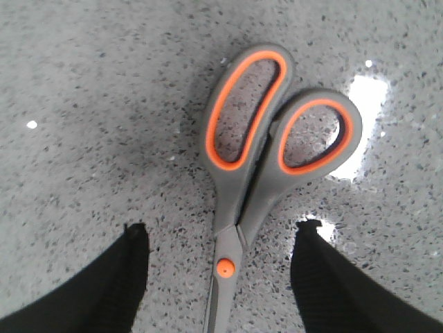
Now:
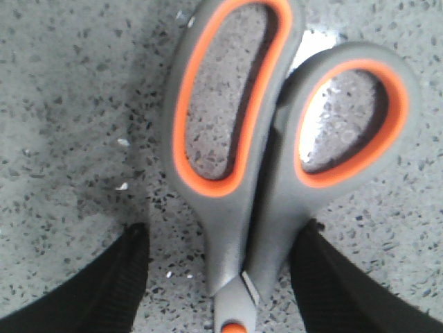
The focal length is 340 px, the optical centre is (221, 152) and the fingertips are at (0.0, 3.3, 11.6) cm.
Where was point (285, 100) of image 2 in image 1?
[278, 117]
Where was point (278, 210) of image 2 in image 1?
[265, 185]
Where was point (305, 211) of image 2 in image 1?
[282, 189]
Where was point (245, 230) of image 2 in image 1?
[242, 196]
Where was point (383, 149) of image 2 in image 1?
[336, 155]
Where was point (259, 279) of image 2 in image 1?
[247, 231]
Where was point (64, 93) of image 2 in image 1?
[148, 96]
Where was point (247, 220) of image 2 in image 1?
[244, 190]
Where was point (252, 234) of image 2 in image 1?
[247, 200]
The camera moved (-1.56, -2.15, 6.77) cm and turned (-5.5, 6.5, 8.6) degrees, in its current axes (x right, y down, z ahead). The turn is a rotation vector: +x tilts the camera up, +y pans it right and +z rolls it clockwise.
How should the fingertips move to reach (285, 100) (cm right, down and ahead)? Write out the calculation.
Match in image 1: (278, 117)
Lens distortion: small
Corrected for the turn = (278, 117) rotated by (5.5, -6.5, -8.6) degrees = (231, 79)
Parallax in x = 231 - 285 = -54 px
Pixels from centre = 231 - 221 = 10 px
Depth = (focal length × move right - pixels from centre × move ahead) / parallax = (340 × (-1.56) - 10 × 6.77) / (-54) = (-530.4 - 67.7) / (-54) = -598.1 / (-54) = 11.1 cm
Right of the camera = (x - centre x) × depth / focal length = (285 - 221) × 11.1 / 340 = 2.1 cm
Down from the camera = (y - centre y) × depth / focal length = (100 - 152) × 11.1 / 340 = -1.7 cm
Offset = (right, down, depth) - fingertips = (2.1, -1.7, 11.1) - (0.0, 3.3, 11.6) = (2.1, -5.0, -0.5) cm
Would the fingertips close on that exact spot? no
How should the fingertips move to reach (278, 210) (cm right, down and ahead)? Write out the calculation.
Match in image 1: (265, 185)
Lens distortion: small
Corrected for the turn = (265, 185) rotated by (5.5, -6.5, -8.6) degrees = (228, 148)
Parallax in y = 148 - 210 = -62 px
Pixels from centre = 148 - 152 = -4 px
Depth = (focal length × move down - pixels from centre × move ahead) / parallax = (340 × (-2.15) - (-4) × 6.77) / (-62) = (-731 - (-27.08)) / (-62) = -703.92 / (-62) = 11.4 cm
Right of the camera = (x - centre x) × depth / focal length = (278 - 221) × 11.4 / 340 = 1.9 cm
Down from the camera = (y - centre y) × depth / focal length = (210 - 152) × 11.4 / 340 = 1.9 cm
Offset = (right, down, depth) - fingertips = (1.9, 1.9, 11.4) - (0.0, 3.3, 11.6) = (1.9, -1.4, -0.2) cm
Would the fingertips close on that exact spot? maybe
